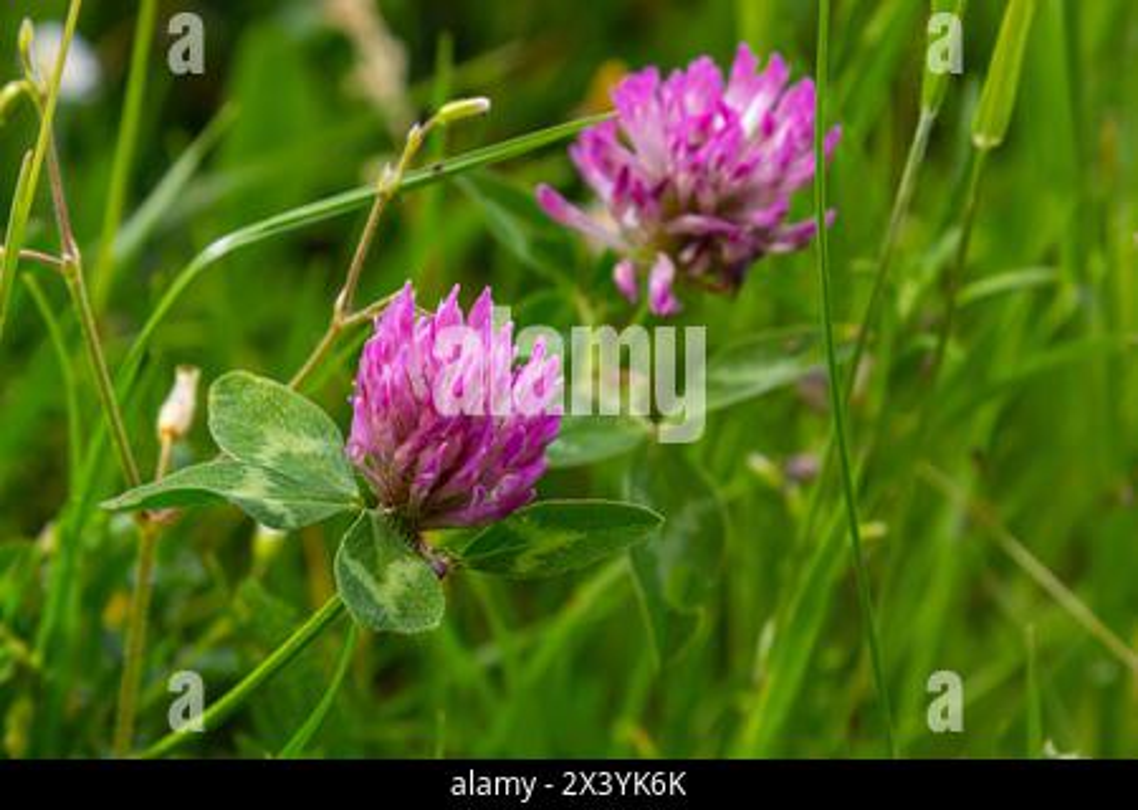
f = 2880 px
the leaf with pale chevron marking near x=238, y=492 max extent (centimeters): 2.9
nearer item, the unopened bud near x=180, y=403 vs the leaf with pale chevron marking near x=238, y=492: leaf with pale chevron marking
